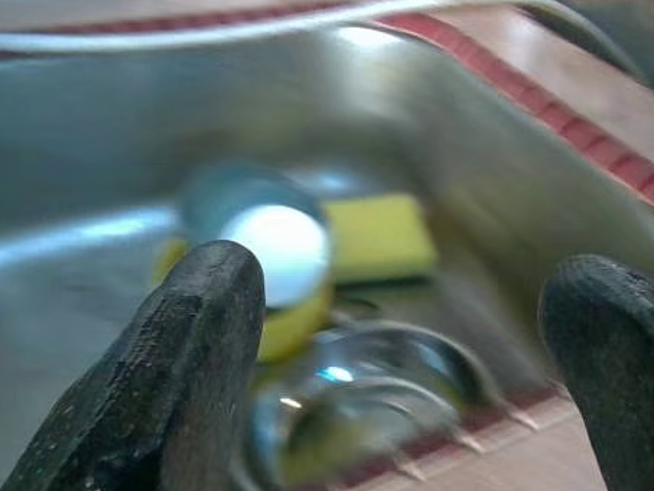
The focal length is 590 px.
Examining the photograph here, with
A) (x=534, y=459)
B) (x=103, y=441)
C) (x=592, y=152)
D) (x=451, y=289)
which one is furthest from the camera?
(x=451, y=289)

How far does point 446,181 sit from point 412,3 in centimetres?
13.3

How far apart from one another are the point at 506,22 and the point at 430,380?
268 mm

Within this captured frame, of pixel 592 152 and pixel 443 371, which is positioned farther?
pixel 443 371

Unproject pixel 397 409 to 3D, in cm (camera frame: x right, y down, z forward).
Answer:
(4.1, 9.4, 33.6)

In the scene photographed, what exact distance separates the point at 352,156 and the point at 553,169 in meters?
0.188

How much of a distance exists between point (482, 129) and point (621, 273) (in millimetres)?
305

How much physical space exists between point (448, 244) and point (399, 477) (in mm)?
295

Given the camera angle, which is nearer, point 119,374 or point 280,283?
point 119,374

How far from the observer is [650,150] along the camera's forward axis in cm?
29.0

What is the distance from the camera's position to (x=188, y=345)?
71mm

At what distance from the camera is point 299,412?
1.077 feet

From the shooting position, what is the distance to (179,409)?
0.212 ft

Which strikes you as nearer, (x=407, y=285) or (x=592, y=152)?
(x=592, y=152)

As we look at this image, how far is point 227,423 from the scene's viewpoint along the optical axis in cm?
8.4

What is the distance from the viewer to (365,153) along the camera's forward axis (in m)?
0.474

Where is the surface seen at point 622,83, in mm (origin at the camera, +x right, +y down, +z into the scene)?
(187, -102, 351)

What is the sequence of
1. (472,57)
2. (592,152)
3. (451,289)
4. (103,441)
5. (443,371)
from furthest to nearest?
(451,289) → (472,57) → (443,371) → (592,152) → (103,441)

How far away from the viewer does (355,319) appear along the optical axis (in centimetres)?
40.8

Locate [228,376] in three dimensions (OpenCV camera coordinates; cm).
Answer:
(-1.4, 1.8, 8.4)

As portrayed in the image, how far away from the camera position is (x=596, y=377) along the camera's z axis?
0.086 metres

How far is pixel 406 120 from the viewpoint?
44.8cm

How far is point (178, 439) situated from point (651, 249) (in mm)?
264
